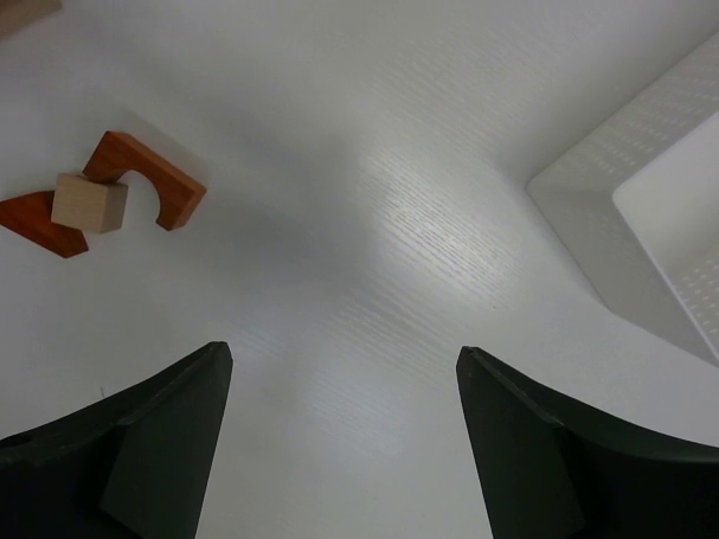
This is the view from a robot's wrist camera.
What advance is still needed to bring the fingertips level with the tan cube @ (85, 206), in cm? A rough figure will do. Return JSON. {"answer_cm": 14}
The gripper must shift which way to line up with the tan cube @ (85, 206), left or right? Return JSON. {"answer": "left"}
